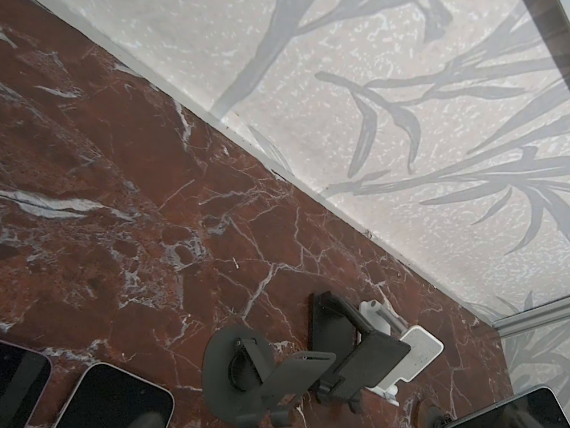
(1) Is the spot at pixel (411,198) at less than 100 cm from the camera? Write 1 for yes and 0 for no.
Solution: 1
(2) Is the spot at pixel (505,350) at less than 200 cm from the camera? Write 1 for yes and 0 for no.
Solution: 1
(3) Is the spot at pixel (461,191) at less than 28 cm from the camera? Write 1 for yes and 0 for no.
Solution: 0
(4) Is the spot at pixel (484,194) at less than 40 cm from the camera? Write 1 for yes and 0 for no.
Solution: 0
(5) Is the spot at pixel (268,233) at less than 60 cm from the camera? Write 1 for yes and 0 for no.
Solution: 1
(6) Is the spot at pixel (259,199) at less than 30 cm from the camera? Write 1 for yes and 0 for no.
Solution: 0
